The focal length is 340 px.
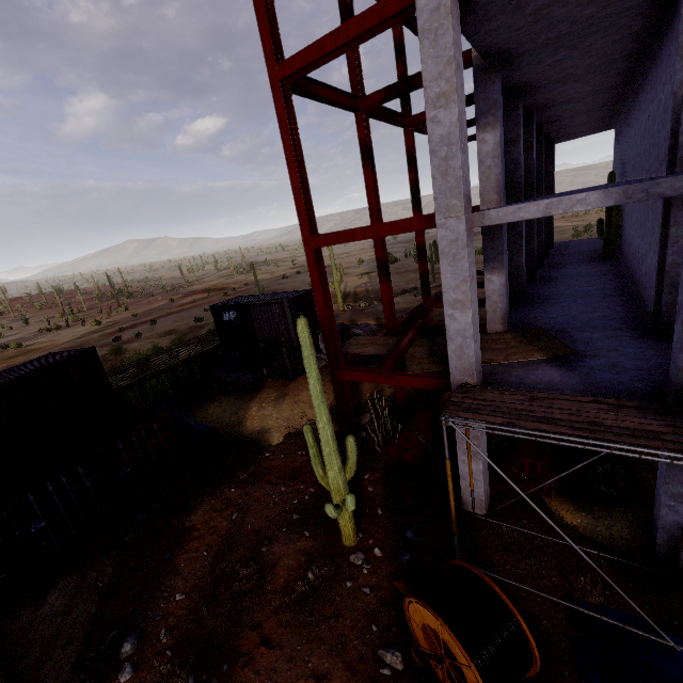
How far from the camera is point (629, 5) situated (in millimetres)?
7625

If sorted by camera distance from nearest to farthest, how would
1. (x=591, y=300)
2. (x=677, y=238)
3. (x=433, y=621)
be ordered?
(x=433, y=621)
(x=677, y=238)
(x=591, y=300)

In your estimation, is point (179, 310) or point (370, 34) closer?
point (370, 34)

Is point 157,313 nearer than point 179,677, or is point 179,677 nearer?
point 179,677

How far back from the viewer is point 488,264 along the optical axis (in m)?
10.8

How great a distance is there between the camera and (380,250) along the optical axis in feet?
41.8

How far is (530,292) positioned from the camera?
51.0 feet

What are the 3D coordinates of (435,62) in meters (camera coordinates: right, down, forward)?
(1.75, -5.17, 6.33)

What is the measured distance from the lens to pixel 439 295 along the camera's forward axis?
18234mm

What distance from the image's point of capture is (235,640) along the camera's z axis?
7.38m

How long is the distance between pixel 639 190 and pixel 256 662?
11.2m

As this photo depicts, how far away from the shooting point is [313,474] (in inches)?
484

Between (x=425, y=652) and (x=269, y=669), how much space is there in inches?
126

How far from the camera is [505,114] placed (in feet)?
40.7

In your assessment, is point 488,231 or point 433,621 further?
point 488,231

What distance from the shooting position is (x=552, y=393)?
7.06 metres

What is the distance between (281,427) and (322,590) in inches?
315

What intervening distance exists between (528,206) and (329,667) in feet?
32.0

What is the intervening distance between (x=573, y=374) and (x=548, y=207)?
4.01 m

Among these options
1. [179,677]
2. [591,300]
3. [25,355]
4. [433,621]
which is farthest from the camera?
[25,355]

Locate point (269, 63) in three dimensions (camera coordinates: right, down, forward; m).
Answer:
(-1.75, -6.74, 8.27)

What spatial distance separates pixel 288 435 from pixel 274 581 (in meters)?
6.73

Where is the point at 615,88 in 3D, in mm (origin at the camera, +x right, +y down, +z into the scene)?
(11366, -10524, 14180)
